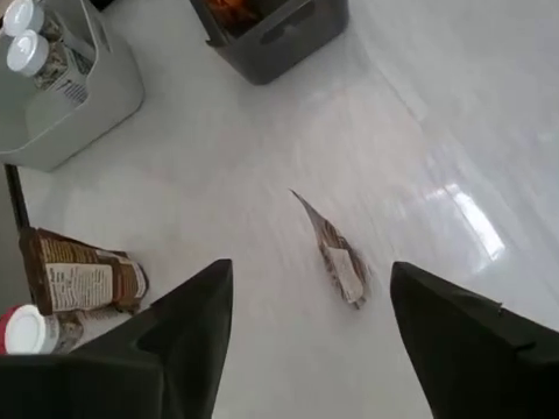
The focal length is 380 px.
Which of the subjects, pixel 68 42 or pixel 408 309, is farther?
pixel 68 42

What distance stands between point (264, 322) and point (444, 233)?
17.2 cm

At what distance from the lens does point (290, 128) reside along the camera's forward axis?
0.38m

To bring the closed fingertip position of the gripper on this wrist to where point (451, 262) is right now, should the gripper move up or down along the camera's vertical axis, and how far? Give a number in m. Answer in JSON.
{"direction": "down", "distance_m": 0.023}

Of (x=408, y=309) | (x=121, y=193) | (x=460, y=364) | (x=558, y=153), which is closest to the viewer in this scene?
(x=460, y=364)

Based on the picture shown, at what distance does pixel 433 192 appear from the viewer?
31.5cm

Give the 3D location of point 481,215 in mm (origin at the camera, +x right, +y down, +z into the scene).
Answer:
(160, 5, 297)

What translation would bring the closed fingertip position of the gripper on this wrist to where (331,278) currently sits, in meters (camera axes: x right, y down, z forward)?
(0.035, 0.041, 0.219)

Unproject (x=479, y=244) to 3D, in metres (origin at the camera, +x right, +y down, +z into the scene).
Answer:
(0.156, 0.028, 0.293)

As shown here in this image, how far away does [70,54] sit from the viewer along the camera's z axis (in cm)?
40.5

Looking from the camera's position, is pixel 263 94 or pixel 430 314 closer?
pixel 430 314

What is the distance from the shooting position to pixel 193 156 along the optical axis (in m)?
0.41

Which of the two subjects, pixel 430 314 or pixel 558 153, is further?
pixel 558 153

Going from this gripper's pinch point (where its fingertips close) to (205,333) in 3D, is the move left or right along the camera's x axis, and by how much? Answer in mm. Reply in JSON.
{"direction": "left", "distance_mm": 25}

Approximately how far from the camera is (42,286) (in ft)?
0.96

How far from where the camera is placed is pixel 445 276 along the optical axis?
296mm

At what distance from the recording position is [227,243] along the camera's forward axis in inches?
14.63

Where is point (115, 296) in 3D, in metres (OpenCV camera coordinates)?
(-0.154, 0.082, 0.352)

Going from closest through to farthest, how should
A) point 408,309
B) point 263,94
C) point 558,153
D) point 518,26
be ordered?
point 408,309, point 558,153, point 518,26, point 263,94

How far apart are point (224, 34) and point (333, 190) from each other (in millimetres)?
171

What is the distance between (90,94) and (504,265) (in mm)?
420

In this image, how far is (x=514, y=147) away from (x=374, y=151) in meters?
0.11

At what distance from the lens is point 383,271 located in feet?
1.03

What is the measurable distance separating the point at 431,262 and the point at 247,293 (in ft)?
0.54

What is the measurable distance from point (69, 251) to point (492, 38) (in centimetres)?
41.3

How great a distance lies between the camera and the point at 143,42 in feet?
1.57

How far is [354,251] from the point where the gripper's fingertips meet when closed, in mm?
224
